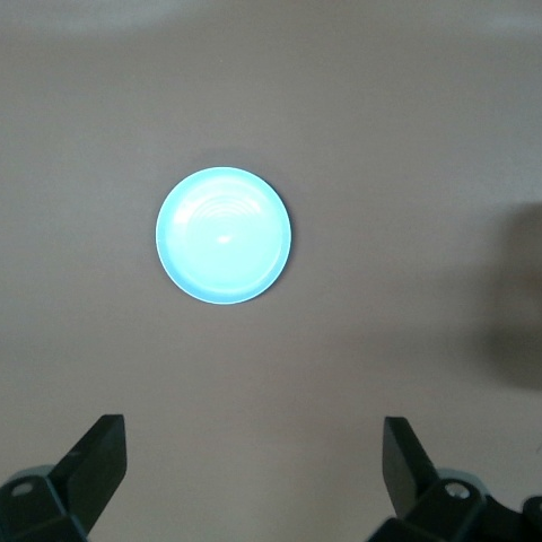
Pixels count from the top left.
[request] Tell me the width of the light blue plate seen at (224, 223) in the real world. In mm, please.
[reply] In reality, the light blue plate seen at (224, 223) is 185 mm wide.
